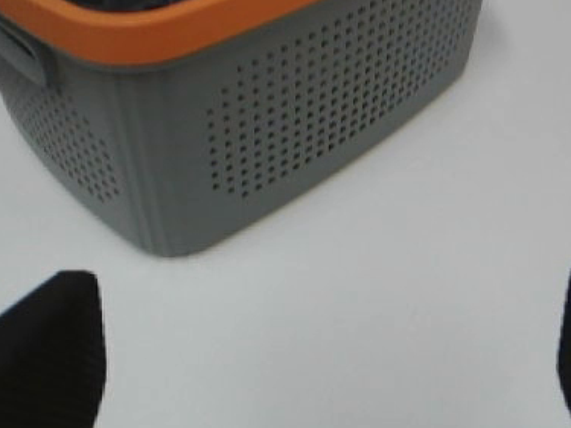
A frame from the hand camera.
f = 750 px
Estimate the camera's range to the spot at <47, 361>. about 0.103 meters
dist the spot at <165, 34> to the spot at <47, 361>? about 0.272 meters
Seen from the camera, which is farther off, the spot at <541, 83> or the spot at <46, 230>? the spot at <541, 83>
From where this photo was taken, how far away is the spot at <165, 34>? about 0.353 meters
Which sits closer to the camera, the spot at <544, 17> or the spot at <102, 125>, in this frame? the spot at <102, 125>
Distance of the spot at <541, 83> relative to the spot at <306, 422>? about 0.357 meters
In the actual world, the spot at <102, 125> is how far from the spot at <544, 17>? about 0.458 meters
